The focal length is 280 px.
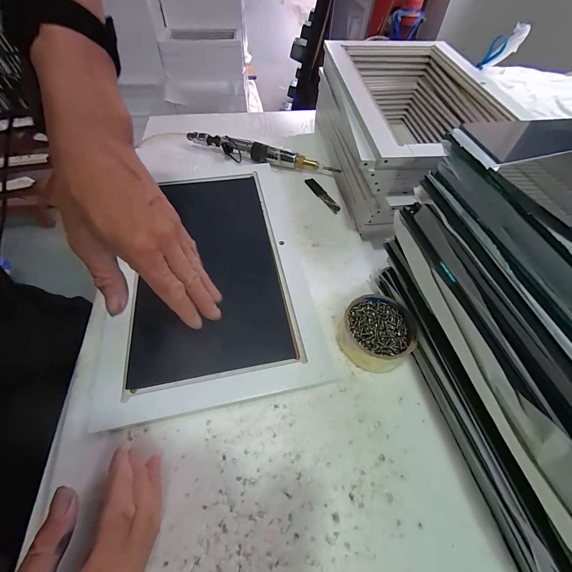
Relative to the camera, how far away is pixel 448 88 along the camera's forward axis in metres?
0.533

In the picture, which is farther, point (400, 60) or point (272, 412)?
point (400, 60)

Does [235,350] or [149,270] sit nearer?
[149,270]

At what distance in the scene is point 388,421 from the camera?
296 mm

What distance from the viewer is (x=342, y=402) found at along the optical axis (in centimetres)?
30.6

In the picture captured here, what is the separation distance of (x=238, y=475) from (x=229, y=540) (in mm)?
46

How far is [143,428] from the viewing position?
0.285 m

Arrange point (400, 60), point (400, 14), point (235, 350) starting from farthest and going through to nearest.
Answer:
1. point (400, 14)
2. point (400, 60)
3. point (235, 350)

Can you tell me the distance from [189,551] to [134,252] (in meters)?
0.253

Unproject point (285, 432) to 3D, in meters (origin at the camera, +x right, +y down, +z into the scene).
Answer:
(0.000, 0.151, 0.286)

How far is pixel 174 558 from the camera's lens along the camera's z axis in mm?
231

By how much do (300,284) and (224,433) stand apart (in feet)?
0.664

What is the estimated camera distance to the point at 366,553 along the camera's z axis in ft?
0.772

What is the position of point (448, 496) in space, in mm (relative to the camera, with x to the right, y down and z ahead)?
(151, 195, 259)

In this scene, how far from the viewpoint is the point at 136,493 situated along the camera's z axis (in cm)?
22.7

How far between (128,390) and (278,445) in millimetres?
167

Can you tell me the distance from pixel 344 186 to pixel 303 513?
1.589ft

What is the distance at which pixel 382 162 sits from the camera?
0.345m

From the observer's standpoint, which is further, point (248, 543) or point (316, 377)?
point (316, 377)

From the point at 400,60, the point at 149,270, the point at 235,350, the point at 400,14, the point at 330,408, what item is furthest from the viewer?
the point at 400,14

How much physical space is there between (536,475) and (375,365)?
0.144 metres

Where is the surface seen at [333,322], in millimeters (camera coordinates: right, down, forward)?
(63, 48, 367)

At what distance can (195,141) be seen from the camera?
1.903ft
